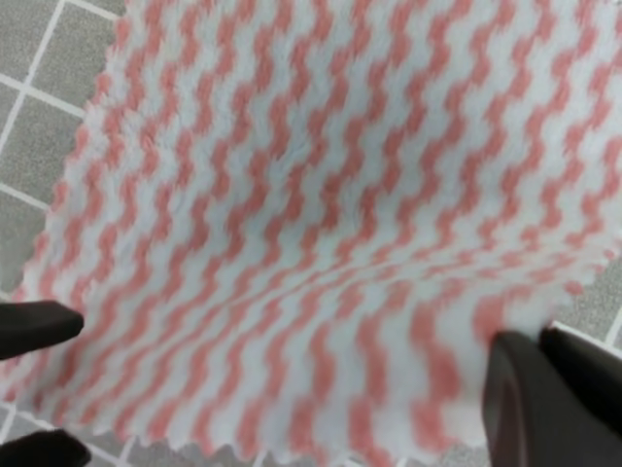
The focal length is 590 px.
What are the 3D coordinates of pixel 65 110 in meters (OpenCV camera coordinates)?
(-0.089, -0.053, 0.226)

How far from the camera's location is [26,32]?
0.23 metres

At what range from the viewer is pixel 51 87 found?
0.23 metres

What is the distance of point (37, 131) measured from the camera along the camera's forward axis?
0.23 meters

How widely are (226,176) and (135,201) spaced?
0.097 ft

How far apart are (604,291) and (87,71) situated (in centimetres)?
21.5

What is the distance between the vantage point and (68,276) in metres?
0.19

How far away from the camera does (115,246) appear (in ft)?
0.61

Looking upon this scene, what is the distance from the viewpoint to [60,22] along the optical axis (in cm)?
22.7

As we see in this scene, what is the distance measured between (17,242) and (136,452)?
0.306ft

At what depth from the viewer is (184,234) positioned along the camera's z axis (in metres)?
0.19

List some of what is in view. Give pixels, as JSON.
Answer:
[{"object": "towel", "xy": [292, 195]}]

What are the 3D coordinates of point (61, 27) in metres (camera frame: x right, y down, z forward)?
(-0.091, -0.085, 0.227)

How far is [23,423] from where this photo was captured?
0.23 metres
